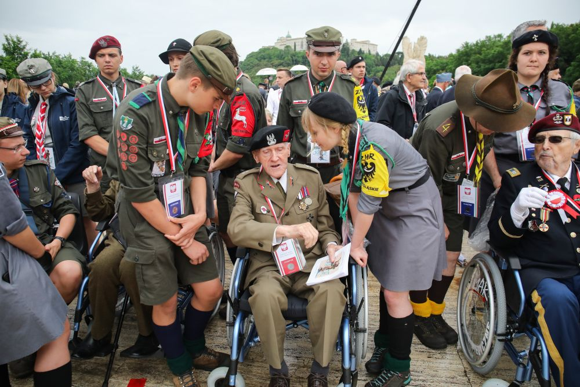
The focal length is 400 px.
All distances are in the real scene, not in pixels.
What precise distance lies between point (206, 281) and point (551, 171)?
2.17m

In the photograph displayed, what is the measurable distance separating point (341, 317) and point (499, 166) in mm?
1806

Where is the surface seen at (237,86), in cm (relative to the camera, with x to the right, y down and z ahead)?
(-38, -77, 287)

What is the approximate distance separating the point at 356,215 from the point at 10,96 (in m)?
4.80

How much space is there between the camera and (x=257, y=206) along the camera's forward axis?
2549 mm

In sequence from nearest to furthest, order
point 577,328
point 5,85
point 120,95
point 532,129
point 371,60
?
point 577,328
point 532,129
point 120,95
point 5,85
point 371,60

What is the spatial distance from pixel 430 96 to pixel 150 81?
187 inches

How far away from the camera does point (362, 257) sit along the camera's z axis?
2271 mm

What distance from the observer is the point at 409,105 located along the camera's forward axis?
15.2ft

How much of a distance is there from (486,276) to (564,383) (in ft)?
2.14

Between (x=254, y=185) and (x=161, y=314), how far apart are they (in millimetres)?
965

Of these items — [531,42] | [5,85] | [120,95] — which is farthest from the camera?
[5,85]

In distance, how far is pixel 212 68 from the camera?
1896 millimetres

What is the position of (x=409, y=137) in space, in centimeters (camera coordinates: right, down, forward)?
(143, -67, 477)

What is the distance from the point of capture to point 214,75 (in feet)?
6.25

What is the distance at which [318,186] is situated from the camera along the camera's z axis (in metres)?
2.66

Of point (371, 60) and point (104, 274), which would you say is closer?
point (104, 274)

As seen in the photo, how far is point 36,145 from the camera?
389cm

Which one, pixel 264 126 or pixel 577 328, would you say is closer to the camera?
pixel 577 328

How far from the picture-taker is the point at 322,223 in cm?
264

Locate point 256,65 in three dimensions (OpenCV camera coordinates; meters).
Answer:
(-5.90, -22.28, 69.06)

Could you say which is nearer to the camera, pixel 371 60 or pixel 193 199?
pixel 193 199

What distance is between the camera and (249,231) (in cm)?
235
